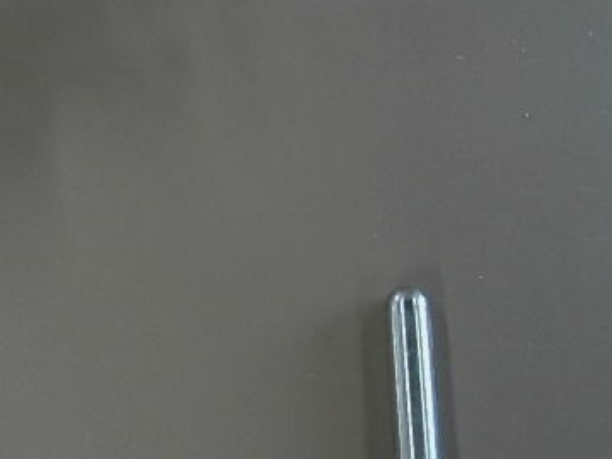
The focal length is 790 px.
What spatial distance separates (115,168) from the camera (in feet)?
1.480

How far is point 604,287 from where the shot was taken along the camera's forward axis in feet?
1.491

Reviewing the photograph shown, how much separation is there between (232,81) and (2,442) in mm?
245

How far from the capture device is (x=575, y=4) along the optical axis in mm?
466

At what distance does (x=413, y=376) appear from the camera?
1.414 feet

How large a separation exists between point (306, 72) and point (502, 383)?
0.677 ft

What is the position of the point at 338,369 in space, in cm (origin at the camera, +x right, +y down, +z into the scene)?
(1.8, 7.8, 44.6)

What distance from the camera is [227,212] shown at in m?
0.451

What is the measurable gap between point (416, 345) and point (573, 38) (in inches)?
7.76

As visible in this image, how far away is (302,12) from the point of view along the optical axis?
1.514 ft

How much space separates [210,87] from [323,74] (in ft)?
0.214

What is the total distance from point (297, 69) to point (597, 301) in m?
0.212

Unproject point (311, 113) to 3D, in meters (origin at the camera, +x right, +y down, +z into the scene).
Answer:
(0.003, -0.067, 0.457)

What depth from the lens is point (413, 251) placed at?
17.83 inches

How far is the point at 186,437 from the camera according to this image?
1.446 feet

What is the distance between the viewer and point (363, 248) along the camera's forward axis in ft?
1.483

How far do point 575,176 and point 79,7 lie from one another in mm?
301

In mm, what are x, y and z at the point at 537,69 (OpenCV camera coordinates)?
(131, -91, 463)
